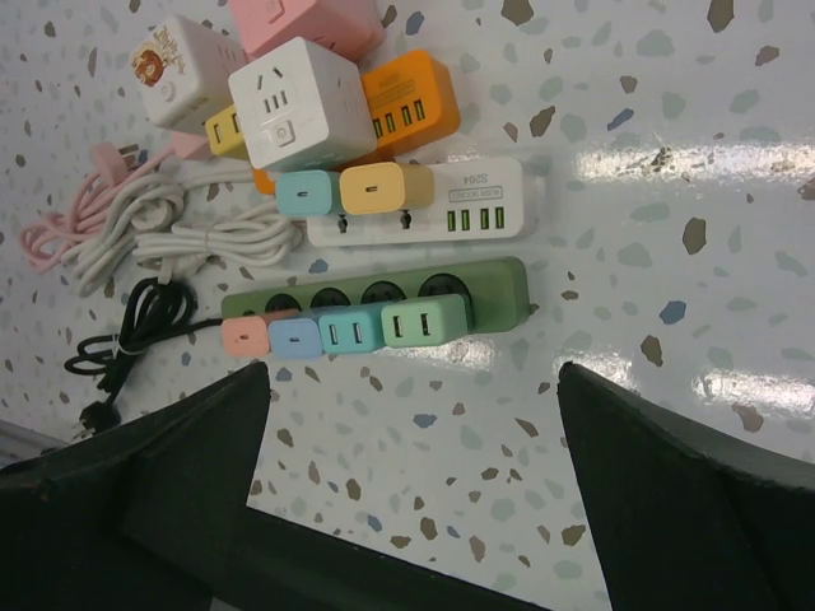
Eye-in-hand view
After swapping the positions of the green power strip and the small pink rounded plastic block @ 347,26 in an editor, which side of the green power strip is the small pink rounded plastic block @ 347,26 on, right or left? Return JSON.

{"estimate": "right"}

Rotate the picture so its left edge becomes the top. Is the green power strip now below or above the small pink rounded plastic block @ 347,26? Return JSON.

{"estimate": "below"}

